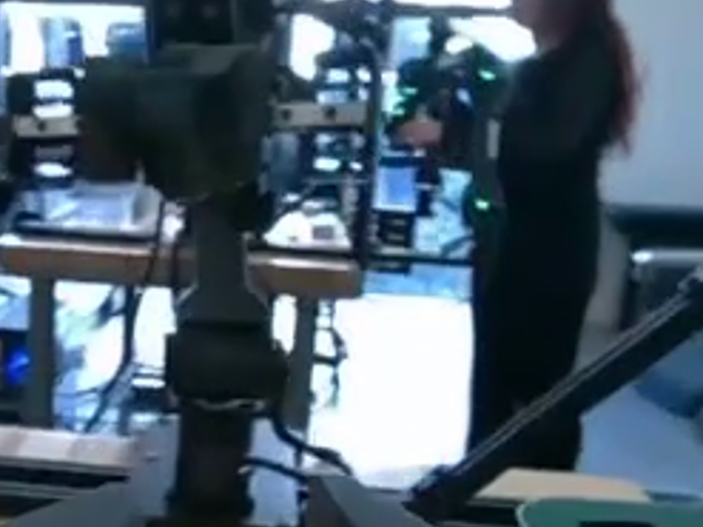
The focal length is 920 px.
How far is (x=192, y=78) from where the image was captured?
40.3cm

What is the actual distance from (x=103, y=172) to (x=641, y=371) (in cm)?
40.7

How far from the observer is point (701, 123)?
4660mm

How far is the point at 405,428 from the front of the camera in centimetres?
307.5

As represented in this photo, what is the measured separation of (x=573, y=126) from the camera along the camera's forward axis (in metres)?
2.252

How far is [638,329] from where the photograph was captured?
0.671 metres

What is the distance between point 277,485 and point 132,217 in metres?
1.581

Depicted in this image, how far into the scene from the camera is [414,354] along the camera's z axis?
12.628 feet

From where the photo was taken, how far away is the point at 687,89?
462.0 centimetres

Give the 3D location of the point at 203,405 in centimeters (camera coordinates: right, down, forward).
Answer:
(-10.6, 10.2, 65.2)

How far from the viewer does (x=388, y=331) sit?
388.4cm

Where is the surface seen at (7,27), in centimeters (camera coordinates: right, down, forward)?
(-160.8, -111.9, 420.2)

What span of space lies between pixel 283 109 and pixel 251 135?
0.028 meters

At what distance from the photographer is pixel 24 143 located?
17.71 inches

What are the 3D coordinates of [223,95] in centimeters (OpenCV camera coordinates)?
(-5.7, -7.3, 40.8)
